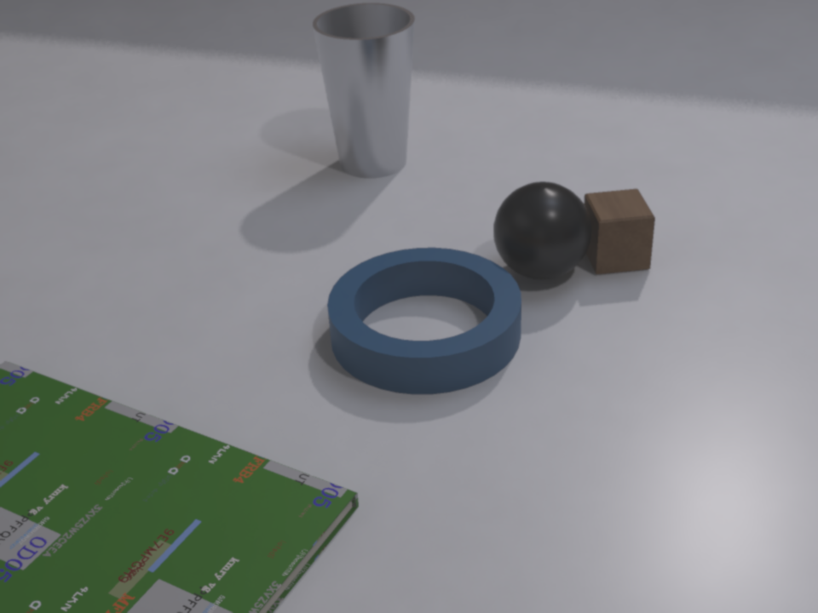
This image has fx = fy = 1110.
Give me the depth of the cup at (367, 83). Use meters. Round it.
Seen from the camera, the cup at (367, 83) lies at a depth of 0.72 m.
distance camera the ball at (542, 230)
Use meters. Round it.
As far as I can tell, the ball at (542, 230) is 0.61 m from the camera.
How far does the camera sit from the block at (619, 232) (meters)? Round it.
The distance between the lens and the block at (619, 232) is 0.64 m.
Of pixel (366, 65) and pixel (199, 59), is the latter farther from the camera?
Yes
How far does the camera sit from pixel (77, 431) (meters)? Round it.
The distance between the camera and pixel (77, 431) comes out to 0.54 m.
